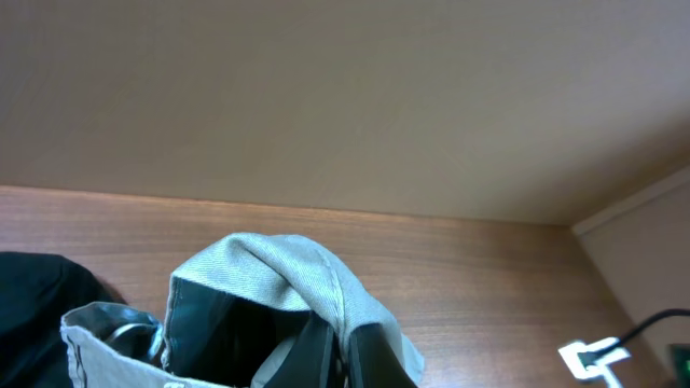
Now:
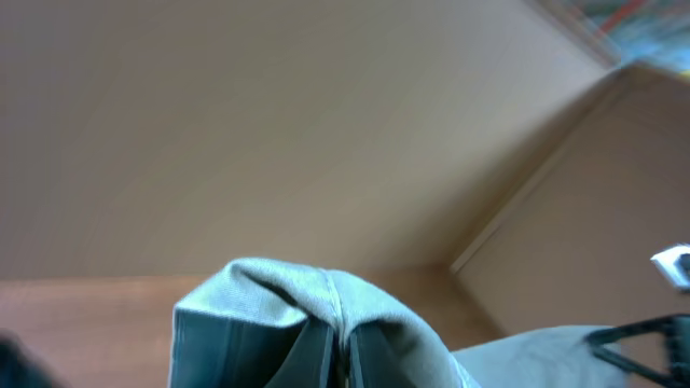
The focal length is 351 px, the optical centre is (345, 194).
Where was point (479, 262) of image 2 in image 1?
[617, 231]
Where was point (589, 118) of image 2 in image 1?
out of view
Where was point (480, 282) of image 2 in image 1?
[611, 255]
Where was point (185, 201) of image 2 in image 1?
[282, 117]
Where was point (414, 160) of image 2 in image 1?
[599, 90]
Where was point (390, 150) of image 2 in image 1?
[574, 72]
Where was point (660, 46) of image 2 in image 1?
out of view
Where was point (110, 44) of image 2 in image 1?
out of view
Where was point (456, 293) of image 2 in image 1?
[577, 262]
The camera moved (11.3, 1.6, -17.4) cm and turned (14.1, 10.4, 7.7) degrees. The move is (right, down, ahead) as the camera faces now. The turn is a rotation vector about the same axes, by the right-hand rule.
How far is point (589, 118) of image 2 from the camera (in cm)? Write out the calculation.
Same point in image 1: out of view, so can't triangulate
Depth by eye ≈ 91.1 cm
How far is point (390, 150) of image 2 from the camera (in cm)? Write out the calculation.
Same point in image 1: (574, 72)
Lens distortion: small
With the camera's turn undone = (574, 72) rotated by (-14.1, -10.4, -7.7) degrees = (472, 148)
Parallax in x = 472 - 390 = 82 px
Pixels from centre = 472 - 345 = 127 px
Depth = (focal length * move right - pixels from centre * move ahead) / parallax = (351 * 11.3 - 127 * (-17.4)) / 82 = (3966.3 - (-2209.8)) / 82 = 6176.1 / 82 = 75.3 cm
